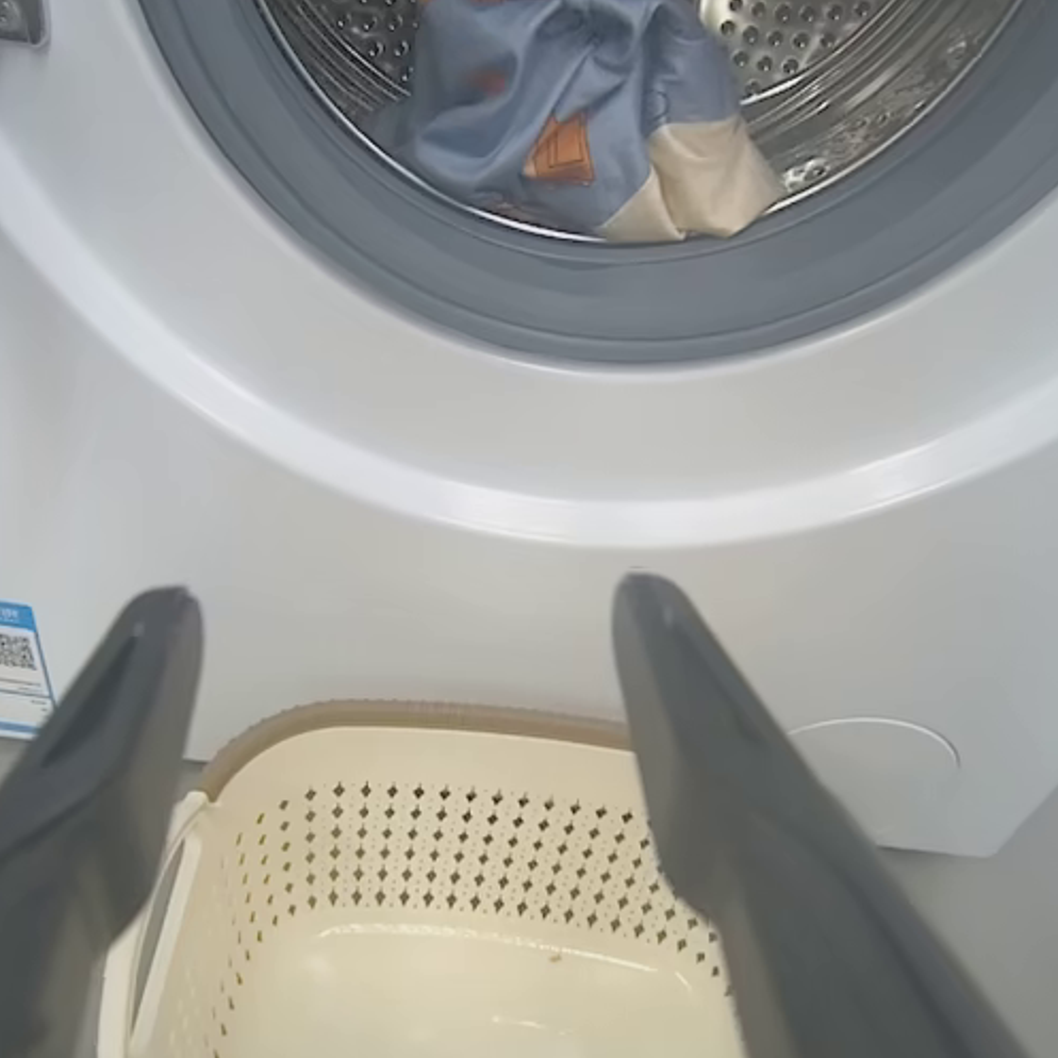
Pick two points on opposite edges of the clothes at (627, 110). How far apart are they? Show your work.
Real span ≈ 13.8 cm
Edges: (413, 52), (756, 145)
Apparent span = √((756 − 413)² + (145 − 52)²) = 355 px
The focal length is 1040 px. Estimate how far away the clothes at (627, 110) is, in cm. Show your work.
Distance from the camera = focal length × real span ÷ apparent span = 1040 × 13.8 ÷ 355 = 40.4 cm
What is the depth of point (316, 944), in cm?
48.2
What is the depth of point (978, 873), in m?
0.53
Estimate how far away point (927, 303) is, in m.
0.35
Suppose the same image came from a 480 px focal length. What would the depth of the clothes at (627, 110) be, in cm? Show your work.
Distance from the camera = focal length × real span ÷ apparent span = 480 × 13.8 ÷ 355 = 18.7 cm
